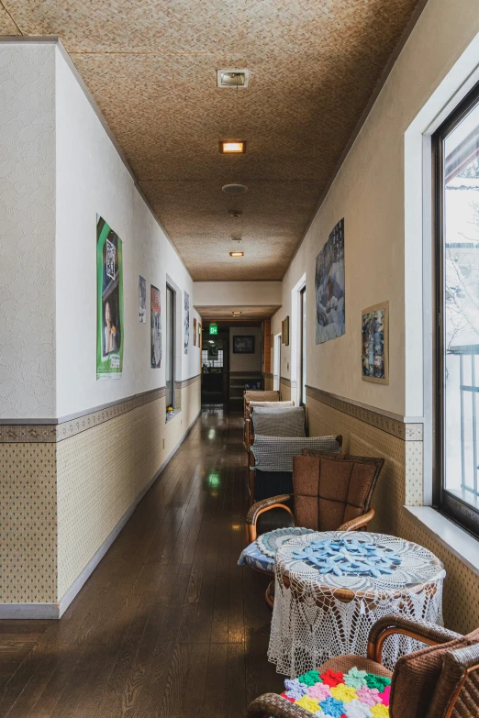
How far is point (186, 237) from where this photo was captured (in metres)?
7.11

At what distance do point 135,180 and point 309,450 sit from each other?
298 centimetres

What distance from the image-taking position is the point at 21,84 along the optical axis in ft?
8.94

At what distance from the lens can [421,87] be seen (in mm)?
2420

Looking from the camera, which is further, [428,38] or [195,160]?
[195,160]

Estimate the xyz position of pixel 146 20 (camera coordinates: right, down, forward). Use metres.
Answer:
(-0.45, -1.63, 2.52)

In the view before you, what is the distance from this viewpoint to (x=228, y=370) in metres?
20.1

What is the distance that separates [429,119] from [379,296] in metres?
1.01

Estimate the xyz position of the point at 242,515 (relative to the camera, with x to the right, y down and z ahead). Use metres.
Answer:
(0.03, 1.38, 4.61)

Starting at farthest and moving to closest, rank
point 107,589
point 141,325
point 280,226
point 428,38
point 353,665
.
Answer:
point 280,226 > point 141,325 > point 107,589 > point 428,38 > point 353,665

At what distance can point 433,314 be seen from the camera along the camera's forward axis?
2.65 metres

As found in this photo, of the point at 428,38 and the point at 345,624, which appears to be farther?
the point at 428,38

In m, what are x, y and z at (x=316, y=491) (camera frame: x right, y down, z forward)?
(0.45, 0.79, 3.10)

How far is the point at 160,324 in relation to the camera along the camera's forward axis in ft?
20.6

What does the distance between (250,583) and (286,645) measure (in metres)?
1.22

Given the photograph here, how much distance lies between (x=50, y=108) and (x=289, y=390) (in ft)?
21.8

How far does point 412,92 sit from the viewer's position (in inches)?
100

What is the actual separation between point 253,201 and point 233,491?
305 centimetres

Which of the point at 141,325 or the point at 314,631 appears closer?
the point at 314,631

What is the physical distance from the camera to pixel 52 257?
2699mm

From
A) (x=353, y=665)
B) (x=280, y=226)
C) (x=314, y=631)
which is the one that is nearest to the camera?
(x=353, y=665)

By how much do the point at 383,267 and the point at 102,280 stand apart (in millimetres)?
1856

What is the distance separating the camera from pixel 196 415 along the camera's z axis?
12.6 meters
